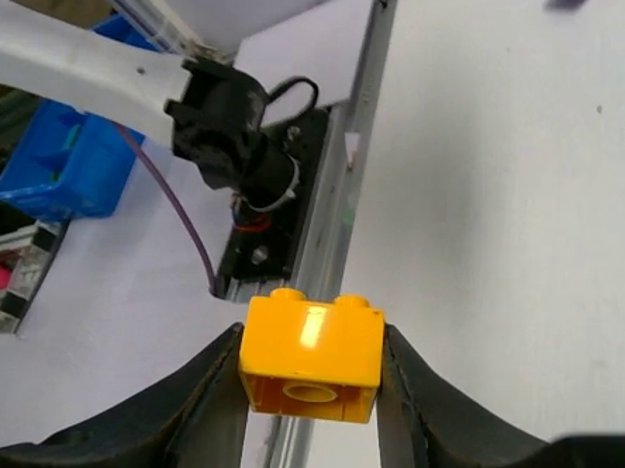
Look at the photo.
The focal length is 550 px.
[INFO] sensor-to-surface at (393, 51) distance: 0.605 m
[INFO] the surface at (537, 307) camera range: 0.359 m
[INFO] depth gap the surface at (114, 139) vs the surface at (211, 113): 0.352 m
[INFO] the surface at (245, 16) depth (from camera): 0.787 m
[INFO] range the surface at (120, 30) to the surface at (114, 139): 0.184 m
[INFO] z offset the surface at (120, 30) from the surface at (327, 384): 0.748 m
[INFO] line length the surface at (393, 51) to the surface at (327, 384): 0.541 m
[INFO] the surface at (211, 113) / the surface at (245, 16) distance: 0.386 m
